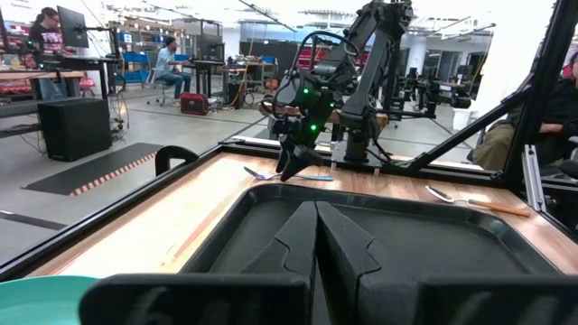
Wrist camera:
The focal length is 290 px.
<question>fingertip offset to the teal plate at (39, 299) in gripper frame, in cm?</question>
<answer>25.1 cm to the left, 16.0 cm down and 11.8 cm forward in the gripper frame.</answer>
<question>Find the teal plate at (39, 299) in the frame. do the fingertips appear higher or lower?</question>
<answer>The fingertips are higher in the frame.</answer>
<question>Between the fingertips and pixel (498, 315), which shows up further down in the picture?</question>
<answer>In the picture, pixel (498, 315) appears further down.</answer>
